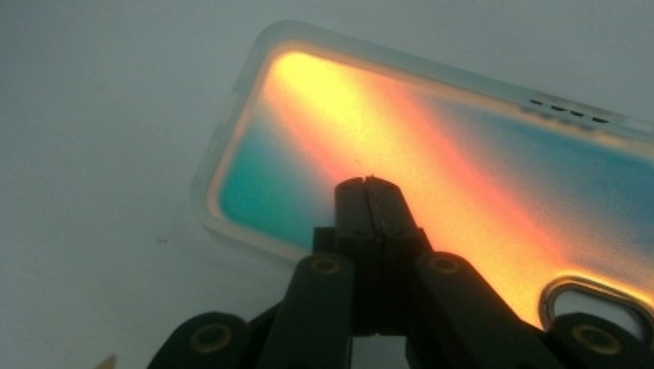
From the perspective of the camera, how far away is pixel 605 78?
12.2 centimetres

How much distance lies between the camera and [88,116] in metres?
0.130

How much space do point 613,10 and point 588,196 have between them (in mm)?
70

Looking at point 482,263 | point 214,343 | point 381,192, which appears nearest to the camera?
point 214,343

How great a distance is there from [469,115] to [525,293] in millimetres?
60

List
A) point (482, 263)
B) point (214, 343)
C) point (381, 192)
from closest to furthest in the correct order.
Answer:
point (214, 343) < point (381, 192) < point (482, 263)

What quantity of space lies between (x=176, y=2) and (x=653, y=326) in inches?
7.64

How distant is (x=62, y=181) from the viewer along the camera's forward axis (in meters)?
0.126

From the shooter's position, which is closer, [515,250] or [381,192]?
[381,192]

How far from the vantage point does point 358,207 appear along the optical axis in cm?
8.4

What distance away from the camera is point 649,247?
11.0 centimetres

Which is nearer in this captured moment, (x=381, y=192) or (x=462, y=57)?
(x=381, y=192)

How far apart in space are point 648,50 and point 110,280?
19.9 centimetres

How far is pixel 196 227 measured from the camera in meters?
0.120

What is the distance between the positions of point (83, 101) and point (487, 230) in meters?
0.148

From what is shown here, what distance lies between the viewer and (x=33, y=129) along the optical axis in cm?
13.0

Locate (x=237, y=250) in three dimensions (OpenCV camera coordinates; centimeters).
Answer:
(-2.9, 2.2, 11.8)

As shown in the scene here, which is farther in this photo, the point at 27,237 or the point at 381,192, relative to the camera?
the point at 27,237

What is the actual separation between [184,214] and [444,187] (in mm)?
87

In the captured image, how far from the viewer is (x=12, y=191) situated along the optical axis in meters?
0.126

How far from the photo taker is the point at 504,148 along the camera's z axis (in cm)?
11.9

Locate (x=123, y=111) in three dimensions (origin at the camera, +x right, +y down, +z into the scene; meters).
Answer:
(-0.073, -0.026, 0.130)

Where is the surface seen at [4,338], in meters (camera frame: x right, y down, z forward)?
(-0.103, 0.049, 0.117)
